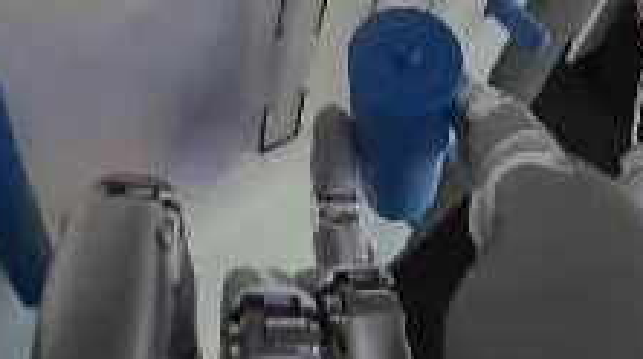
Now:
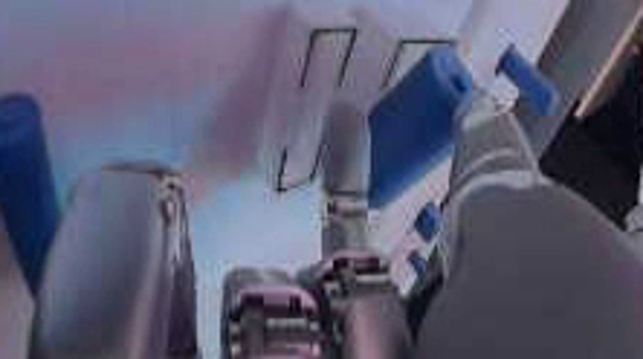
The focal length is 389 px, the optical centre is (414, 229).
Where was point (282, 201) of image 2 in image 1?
[265, 162]
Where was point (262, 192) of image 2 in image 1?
[243, 154]
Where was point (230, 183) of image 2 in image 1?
[209, 146]
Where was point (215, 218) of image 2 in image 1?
[197, 182]
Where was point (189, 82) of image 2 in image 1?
[159, 46]
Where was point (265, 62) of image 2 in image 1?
[238, 17]
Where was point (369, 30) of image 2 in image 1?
out of view
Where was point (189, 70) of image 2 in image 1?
[158, 34]
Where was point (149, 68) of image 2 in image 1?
[115, 35]
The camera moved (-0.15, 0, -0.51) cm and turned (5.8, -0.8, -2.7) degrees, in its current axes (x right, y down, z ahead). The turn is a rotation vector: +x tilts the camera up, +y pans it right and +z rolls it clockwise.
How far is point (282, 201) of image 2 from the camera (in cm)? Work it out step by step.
Match in image 1: (265, 162)
Lens distortion: too large to triangulate
Depth ≈ 16.0 cm
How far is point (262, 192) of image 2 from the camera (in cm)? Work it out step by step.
Match in image 1: (243, 154)
Lens distortion: too large to triangulate
Depth ≈ 14.7 cm
